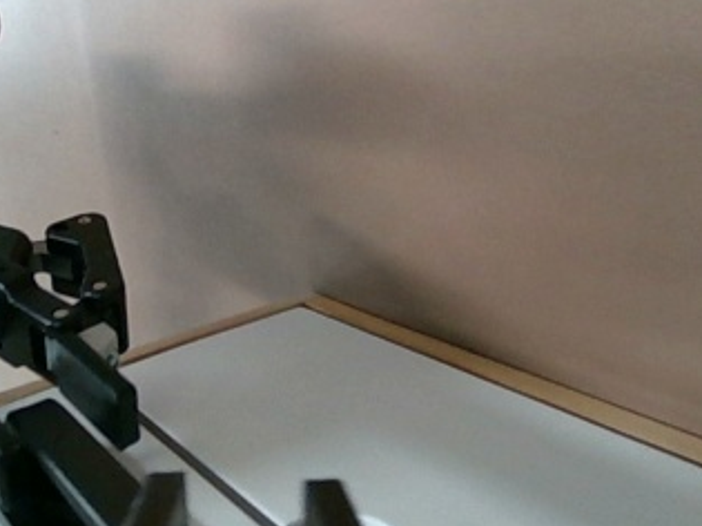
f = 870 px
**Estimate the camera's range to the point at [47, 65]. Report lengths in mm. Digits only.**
636

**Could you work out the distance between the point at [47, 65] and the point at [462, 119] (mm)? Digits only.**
444

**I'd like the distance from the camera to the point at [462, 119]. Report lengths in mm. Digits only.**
297

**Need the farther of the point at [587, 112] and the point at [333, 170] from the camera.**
point at [333, 170]

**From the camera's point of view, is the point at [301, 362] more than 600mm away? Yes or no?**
No

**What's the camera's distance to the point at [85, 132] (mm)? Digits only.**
605

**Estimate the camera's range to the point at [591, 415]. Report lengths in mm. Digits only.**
267

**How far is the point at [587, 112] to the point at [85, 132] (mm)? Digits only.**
438

